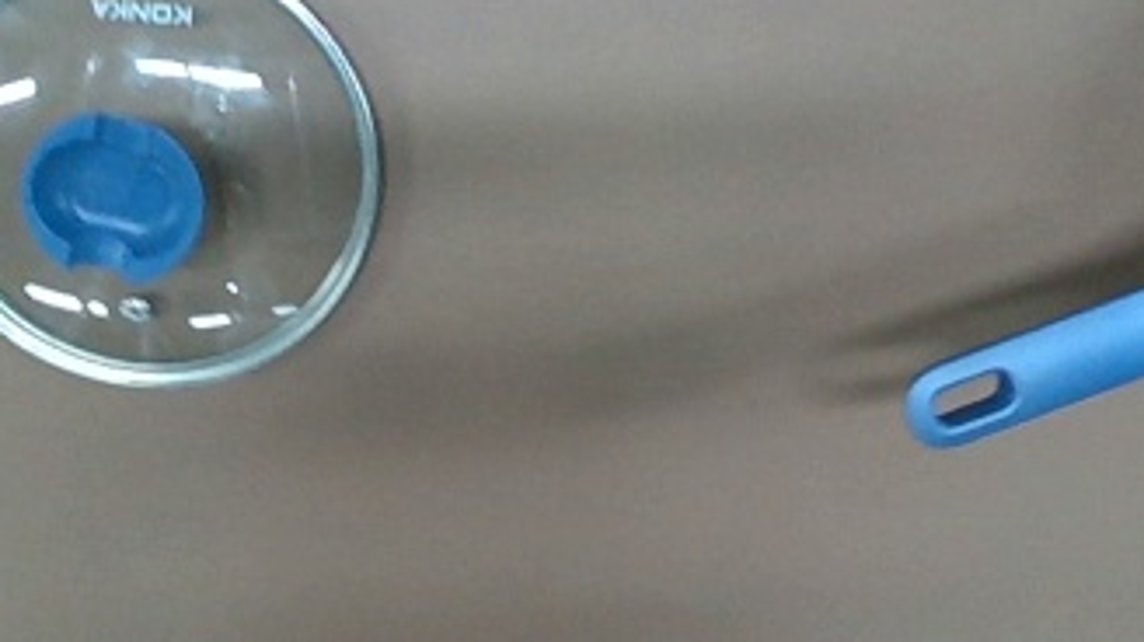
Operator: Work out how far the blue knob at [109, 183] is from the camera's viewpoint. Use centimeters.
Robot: Approximately 45.4 cm.
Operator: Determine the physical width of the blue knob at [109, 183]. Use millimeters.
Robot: I'd estimate 61 mm.
